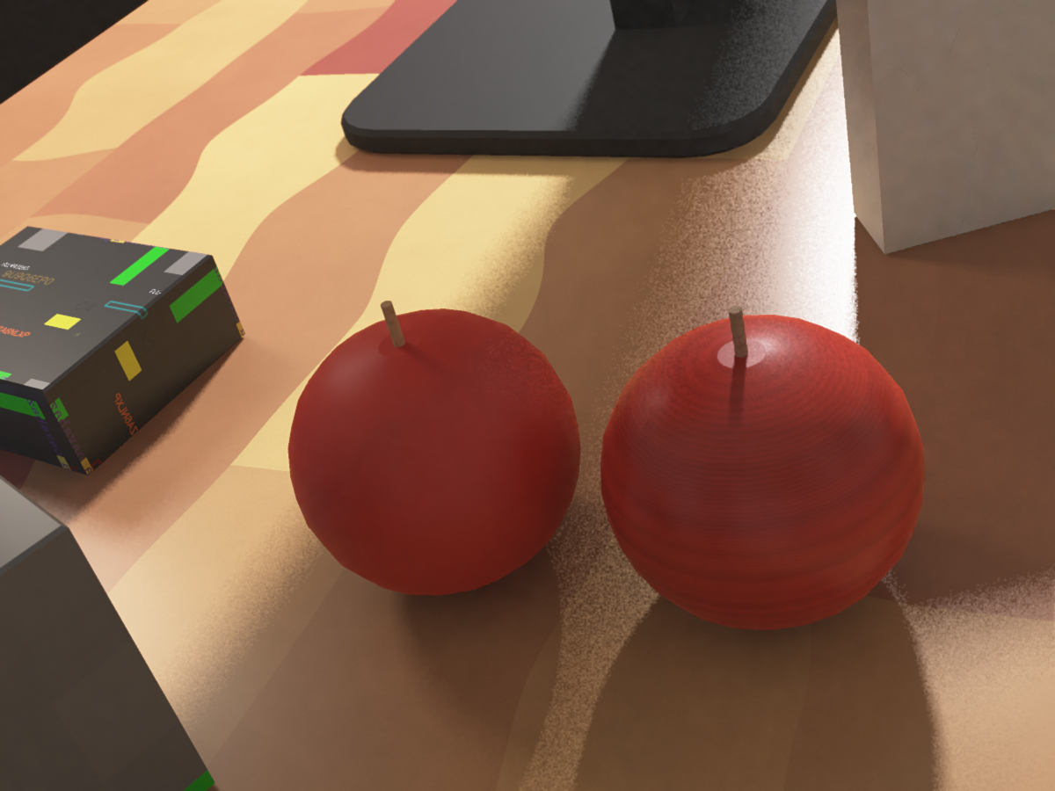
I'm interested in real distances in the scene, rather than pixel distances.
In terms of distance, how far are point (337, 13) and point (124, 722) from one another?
44.8 cm

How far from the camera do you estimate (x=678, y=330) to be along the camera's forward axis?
0.37 metres

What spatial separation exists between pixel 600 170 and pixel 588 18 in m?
0.11

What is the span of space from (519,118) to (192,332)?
147 mm

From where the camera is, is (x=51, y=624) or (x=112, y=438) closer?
(x=51, y=624)

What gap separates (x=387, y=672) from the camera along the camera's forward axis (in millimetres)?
289

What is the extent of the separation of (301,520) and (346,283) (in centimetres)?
11.2

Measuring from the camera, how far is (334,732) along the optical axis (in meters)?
0.28

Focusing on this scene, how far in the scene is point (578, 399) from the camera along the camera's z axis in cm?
35.2

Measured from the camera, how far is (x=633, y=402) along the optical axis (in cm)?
26.0

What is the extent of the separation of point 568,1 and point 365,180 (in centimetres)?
13.3

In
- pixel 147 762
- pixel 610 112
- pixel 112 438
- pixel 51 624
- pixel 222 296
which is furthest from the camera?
pixel 610 112

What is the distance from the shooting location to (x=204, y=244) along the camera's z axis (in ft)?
1.54

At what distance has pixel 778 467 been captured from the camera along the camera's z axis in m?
0.24

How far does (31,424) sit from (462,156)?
0.605ft

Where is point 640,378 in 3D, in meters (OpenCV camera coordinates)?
(0.022, -0.003, 0.264)

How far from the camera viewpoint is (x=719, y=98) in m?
0.45

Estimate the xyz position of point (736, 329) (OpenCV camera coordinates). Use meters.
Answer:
(0.039, -0.012, 0.248)

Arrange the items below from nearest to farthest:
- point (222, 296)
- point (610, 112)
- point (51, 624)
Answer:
point (51, 624)
point (222, 296)
point (610, 112)

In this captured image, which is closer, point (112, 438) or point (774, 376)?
point (774, 376)

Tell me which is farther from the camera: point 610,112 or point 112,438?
point 610,112

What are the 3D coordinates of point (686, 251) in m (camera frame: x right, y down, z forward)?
(0.047, -0.043, 0.398)

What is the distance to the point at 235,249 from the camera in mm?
462
